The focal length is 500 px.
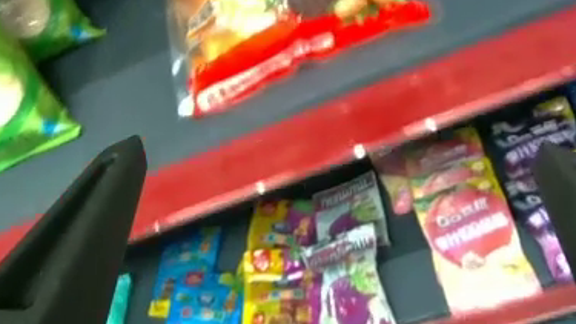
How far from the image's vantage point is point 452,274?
621 mm

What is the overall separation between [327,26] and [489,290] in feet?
1.381

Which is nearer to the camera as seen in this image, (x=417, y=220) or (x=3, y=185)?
(x=3, y=185)

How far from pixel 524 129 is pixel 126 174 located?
68.7 centimetres

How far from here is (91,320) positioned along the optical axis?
9.3 centimetres

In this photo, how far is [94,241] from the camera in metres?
0.096

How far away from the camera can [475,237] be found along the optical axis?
0.621m

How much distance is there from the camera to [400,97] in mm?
312

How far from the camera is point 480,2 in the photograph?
1.039 ft

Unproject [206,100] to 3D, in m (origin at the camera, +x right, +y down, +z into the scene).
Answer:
(-0.056, -0.042, 0.354)

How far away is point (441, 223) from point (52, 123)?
462 mm

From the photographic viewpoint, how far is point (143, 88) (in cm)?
41.2

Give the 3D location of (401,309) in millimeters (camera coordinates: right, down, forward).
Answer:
(146, 189, 633)

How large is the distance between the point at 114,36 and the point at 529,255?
525 mm

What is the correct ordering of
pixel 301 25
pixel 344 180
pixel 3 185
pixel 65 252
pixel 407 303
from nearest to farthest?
pixel 65 252 < pixel 301 25 < pixel 3 185 < pixel 407 303 < pixel 344 180

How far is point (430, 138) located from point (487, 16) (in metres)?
0.451

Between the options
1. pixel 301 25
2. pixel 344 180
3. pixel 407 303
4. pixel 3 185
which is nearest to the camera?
pixel 301 25

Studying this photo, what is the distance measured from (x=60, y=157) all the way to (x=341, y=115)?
226 mm

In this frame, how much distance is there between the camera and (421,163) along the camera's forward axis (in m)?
0.721

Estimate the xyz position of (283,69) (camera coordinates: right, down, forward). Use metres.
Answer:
(-0.002, -0.061, 0.342)

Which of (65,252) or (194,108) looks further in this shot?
(194,108)

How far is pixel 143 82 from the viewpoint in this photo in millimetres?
417

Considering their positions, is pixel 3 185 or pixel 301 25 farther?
pixel 3 185
